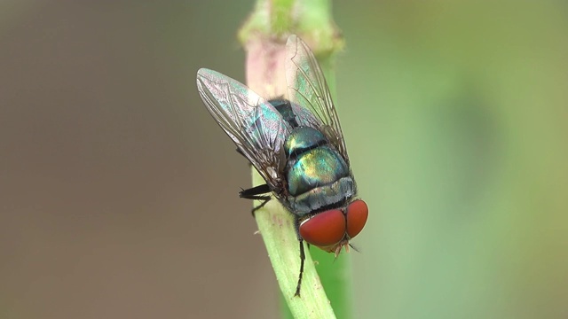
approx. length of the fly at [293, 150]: 11 millimeters
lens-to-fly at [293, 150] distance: 58 millimeters
